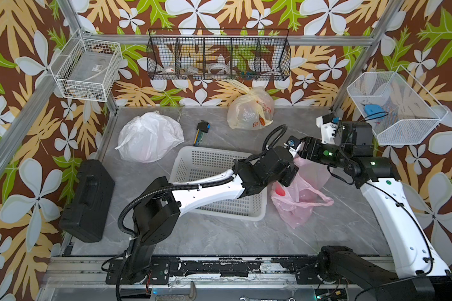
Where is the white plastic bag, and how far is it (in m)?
(161, 135), 0.966 m
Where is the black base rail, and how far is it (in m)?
(306, 269), 0.747 m
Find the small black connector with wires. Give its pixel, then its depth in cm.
(202, 127), 112.4 cm
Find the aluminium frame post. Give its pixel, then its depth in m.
(360, 68), 1.048 m
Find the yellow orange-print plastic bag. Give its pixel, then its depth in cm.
(253, 110), 106.8 cm
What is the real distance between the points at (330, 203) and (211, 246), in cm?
42.4
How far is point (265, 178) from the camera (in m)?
0.60
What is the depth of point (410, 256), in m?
0.40
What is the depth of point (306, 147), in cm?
66.8
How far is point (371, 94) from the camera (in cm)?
98.9
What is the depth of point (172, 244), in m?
0.81
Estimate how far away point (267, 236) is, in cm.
83.2
